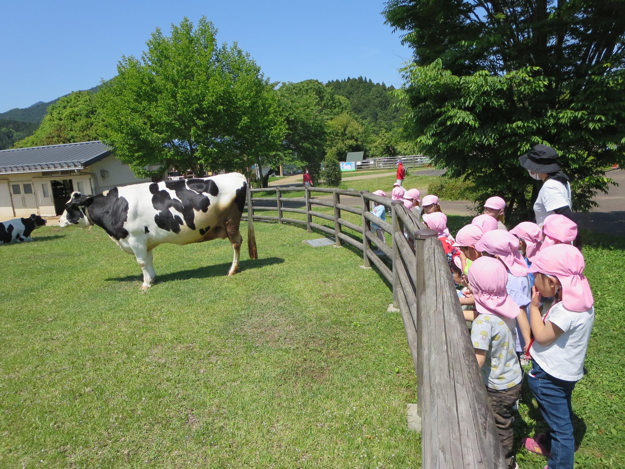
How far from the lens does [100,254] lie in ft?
37.2

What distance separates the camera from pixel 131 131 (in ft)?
62.5

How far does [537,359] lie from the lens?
2.65m

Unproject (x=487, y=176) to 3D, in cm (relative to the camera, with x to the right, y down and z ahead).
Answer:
(407, -134, 981)

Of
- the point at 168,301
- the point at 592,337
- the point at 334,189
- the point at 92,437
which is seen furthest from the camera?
the point at 334,189

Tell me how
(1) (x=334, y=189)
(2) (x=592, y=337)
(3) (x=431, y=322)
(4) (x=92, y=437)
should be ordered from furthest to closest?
(1) (x=334, y=189)
(2) (x=592, y=337)
(4) (x=92, y=437)
(3) (x=431, y=322)

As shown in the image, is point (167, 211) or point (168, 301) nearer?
point (168, 301)

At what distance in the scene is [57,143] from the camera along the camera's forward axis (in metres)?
43.0

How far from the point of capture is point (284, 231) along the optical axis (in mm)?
12664

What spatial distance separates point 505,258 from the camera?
11.0ft

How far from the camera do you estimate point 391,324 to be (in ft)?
16.7

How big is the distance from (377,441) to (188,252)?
8408 millimetres

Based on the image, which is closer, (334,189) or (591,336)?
(591,336)

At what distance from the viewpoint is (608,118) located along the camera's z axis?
25.7 ft

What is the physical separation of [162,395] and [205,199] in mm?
4608

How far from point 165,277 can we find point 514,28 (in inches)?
362

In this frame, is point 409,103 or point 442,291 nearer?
point 442,291

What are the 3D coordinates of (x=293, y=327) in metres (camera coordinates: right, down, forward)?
(-0.23, 1.15, 5.20)

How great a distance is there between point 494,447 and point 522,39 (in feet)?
34.4

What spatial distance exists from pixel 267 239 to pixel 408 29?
6414 millimetres

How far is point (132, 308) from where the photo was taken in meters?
6.36

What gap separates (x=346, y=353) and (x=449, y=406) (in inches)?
120

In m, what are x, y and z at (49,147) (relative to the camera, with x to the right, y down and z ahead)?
(-17.24, -5.72, 27.70)
